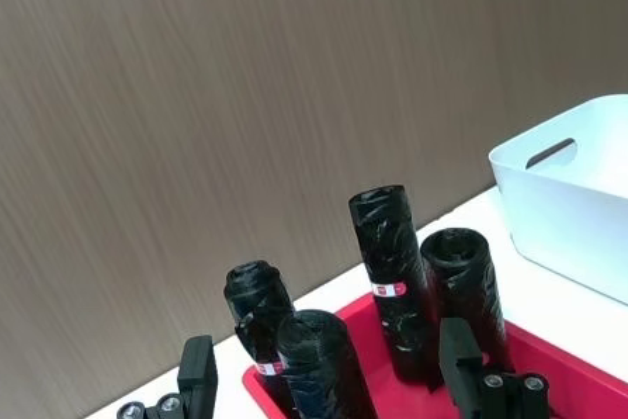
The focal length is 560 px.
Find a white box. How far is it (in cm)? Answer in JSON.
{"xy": [603, 196], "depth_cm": 44.4}
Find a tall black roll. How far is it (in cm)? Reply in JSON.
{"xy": [381, 214], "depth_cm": 42.1}
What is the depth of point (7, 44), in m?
0.46
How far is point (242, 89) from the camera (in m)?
0.56
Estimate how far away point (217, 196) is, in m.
0.57
